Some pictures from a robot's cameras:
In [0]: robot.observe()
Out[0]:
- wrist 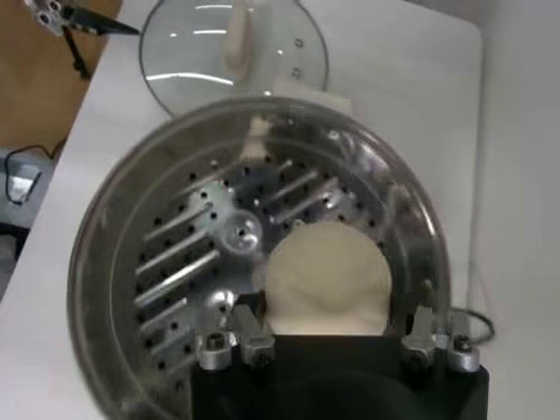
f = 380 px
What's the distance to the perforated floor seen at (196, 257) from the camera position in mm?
Depth: 355 mm.
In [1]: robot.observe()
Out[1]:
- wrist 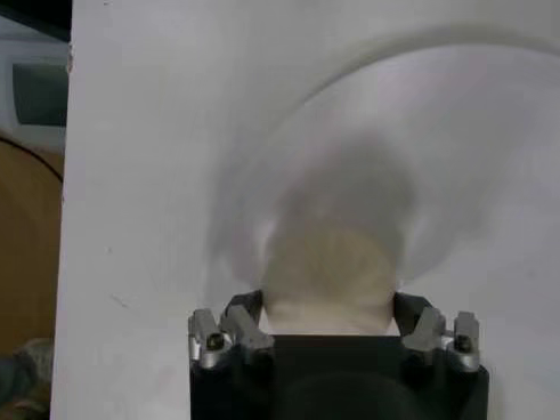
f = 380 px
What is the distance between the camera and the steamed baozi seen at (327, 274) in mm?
It's roughly 229 mm from the lens.
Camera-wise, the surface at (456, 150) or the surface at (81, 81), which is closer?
I'd say the surface at (456, 150).
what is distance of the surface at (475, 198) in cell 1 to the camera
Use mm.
Depth: 227 mm.
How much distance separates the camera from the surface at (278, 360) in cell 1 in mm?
I'd say 151 mm.
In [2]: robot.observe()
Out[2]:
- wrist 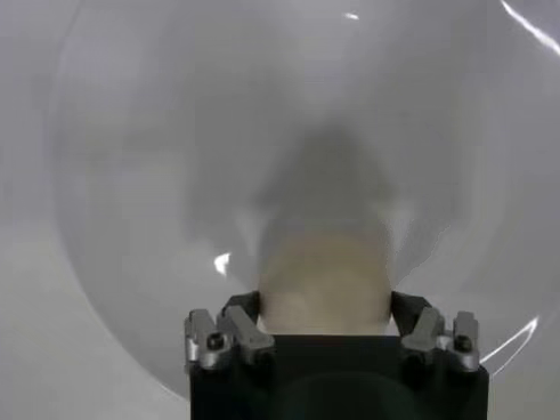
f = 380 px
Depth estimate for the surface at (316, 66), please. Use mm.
Around 227 mm.
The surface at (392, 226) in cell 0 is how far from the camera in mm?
Somewhere near 350 mm.
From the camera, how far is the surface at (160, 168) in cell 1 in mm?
Depth: 255 mm.
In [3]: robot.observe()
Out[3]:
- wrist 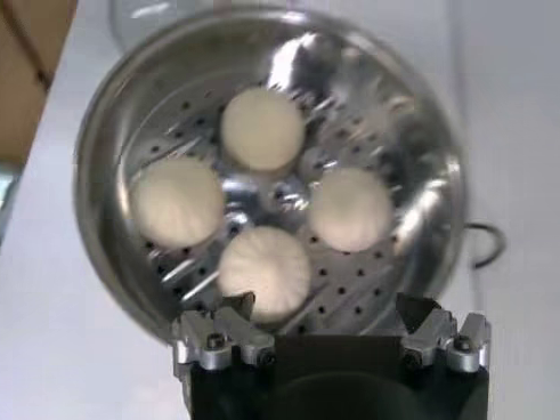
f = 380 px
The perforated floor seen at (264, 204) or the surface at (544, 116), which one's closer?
I'd say the perforated floor seen at (264, 204).
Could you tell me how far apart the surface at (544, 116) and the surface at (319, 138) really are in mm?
Around 498 mm, point to point.
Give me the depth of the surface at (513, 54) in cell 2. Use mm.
219 mm or so.
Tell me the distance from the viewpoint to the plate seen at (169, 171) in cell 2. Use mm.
232 mm.
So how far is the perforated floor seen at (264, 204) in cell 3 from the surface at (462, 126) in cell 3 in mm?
About 421 mm apart.
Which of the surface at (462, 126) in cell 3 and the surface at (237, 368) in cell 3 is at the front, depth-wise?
the surface at (237, 368) in cell 3
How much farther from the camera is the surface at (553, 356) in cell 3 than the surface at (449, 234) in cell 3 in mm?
200 mm, approximately.
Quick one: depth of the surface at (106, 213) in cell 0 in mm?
Close to 303 mm.
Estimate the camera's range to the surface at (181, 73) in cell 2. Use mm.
Estimated at 224 mm.
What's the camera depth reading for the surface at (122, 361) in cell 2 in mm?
Approximately 244 mm.
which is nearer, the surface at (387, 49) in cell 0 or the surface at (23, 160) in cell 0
Pretty sure it's the surface at (387, 49) in cell 0.
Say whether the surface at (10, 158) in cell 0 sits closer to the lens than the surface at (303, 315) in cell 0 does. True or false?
false
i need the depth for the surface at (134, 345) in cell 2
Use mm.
Roughly 230 mm.
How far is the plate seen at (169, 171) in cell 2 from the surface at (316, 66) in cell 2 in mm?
108 mm or so.
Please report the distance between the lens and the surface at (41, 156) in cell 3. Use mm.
Maybe 493 mm.
